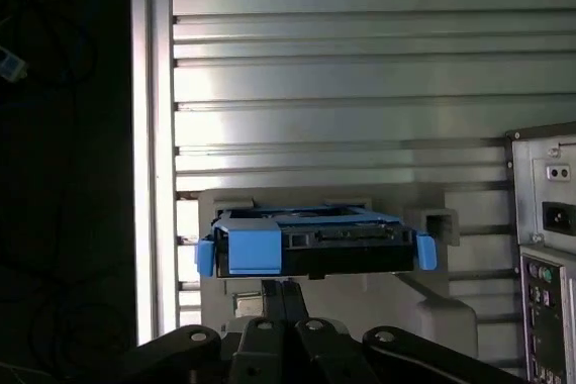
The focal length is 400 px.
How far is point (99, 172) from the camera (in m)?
1.166
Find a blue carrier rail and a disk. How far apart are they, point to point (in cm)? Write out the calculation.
Blue carrier rail: at (255, 252), depth ~ 19.5 cm
Disk: at (319, 248), depth ~ 20.0 cm
Offset across the image ~ 3.2 cm
Depth offset = 20.0 - 19.5 = 0.5 cm
Total distance = sqrt(offset across the image**2 + depth offset**2) = sqrt(3.2**2 + 0.5**2) = 3.2 cm
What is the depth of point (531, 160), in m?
0.346
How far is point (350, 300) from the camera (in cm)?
34.4
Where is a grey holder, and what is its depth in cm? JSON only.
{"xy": [437, 302], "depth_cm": 21.9}
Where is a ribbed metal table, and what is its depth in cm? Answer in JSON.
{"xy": [334, 51], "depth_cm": 36.2}
